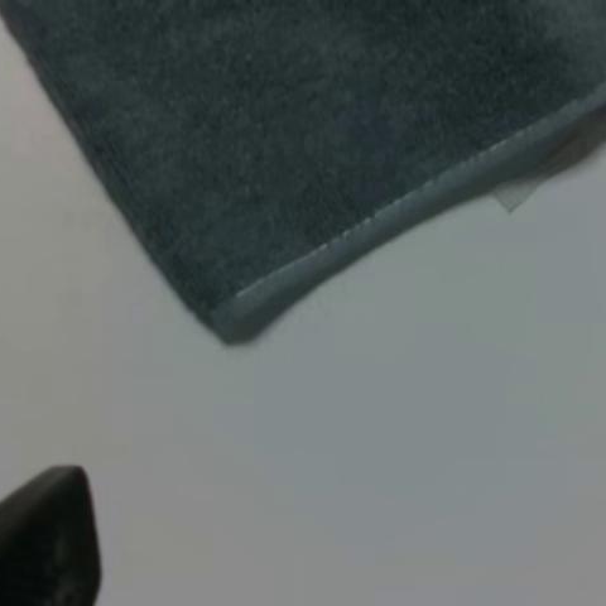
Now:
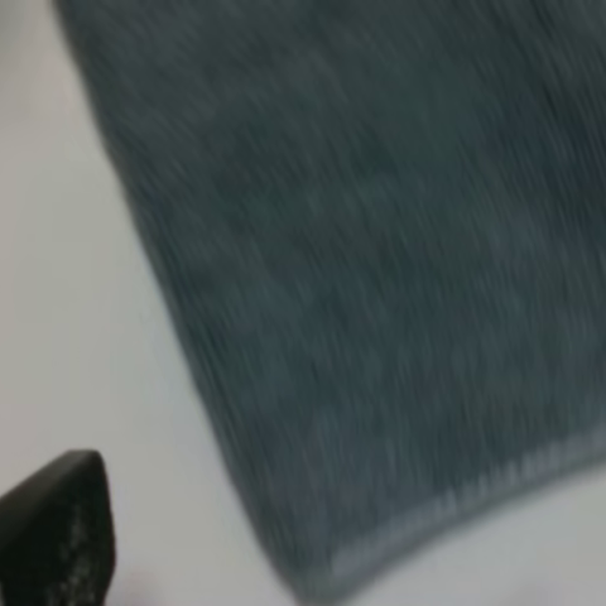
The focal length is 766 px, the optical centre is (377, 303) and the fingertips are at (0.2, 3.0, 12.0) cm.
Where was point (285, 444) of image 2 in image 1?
[185, 219]
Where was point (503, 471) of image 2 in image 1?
[361, 224]
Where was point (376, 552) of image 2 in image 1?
[271, 286]
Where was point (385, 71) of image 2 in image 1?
out of view
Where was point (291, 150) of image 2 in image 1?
[151, 5]
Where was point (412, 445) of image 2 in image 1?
[285, 209]
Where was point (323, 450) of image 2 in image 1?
[215, 219]
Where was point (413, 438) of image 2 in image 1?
[285, 204]
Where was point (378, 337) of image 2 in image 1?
[243, 135]
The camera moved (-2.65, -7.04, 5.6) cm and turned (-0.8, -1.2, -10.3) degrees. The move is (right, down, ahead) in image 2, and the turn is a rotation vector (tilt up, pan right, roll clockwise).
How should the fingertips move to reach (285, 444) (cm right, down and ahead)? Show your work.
Same point in image 1: (185, 219)
Lens distortion: small
Without the rotation = (185, 219) rotated by (0.8, 1.2, 10.3) degrees = (221, 177)
Disparity in y = 177 - 444 = -267 px
Pixels from centre = 177 - 303 = -126 px
Depth = (focal length × move down - pixels from centre × move ahead) / disparity = (766 × (-7.04) - (-126) × 5.6) / (-267) = (-5392.64 - (-705.6)) / (-267) = -4687.04 / (-267) = 17.6 cm
Right of the camera = (x - centre x) × depth / focal length = (285 - 377) × 17.6 / 766 = -2.1 cm
Down from the camera = (y - centre y) × depth / focal length = (444 - 303) × 17.6 / 766 = 3.2 cm
Offset = (right, down, depth) - fingertips = (-2.1, 3.2, 17.6) - (0.2, 3.0, 12.0) = (-2.3, 0.2, 5.6) cm
If I closed now, would that point be between the fingertips? no
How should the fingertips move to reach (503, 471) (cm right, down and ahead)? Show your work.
Same point in image 1: (361, 224)
Lens distortion: small
Without the rotation = (361, 224) rotated by (0.8, 1.2, 10.3) degrees = (392, 213)
Disparity in y = 213 - 471 = -258 px
Pixels from centre = 213 - 303 = -90 px
Depth = (focal length × move down - pixels from centre × move ahead) / disparity = (766 × (-7.04) - (-90) × 5.6) / (-258) = (-5392.64 - (-504)) / (-258) = -4888.64 / (-258) = 18.9 cm
Right of the camera = (x - centre x) × depth / focal length = (503 - 377) × 18.9 / 766 = 3.1 cm
Down from the camera = (y - centre y) × depth / focal length = (471 - 303) × 18.9 / 766 = 4.1 cm
Offset = (right, down, depth) - fingertips = (3.1, 4.1, 18.9) - (0.2, 3.0, 12.0) = (2.9, 1.1, 6.9) cm
If I closed now, would that point be between the fingertips? no
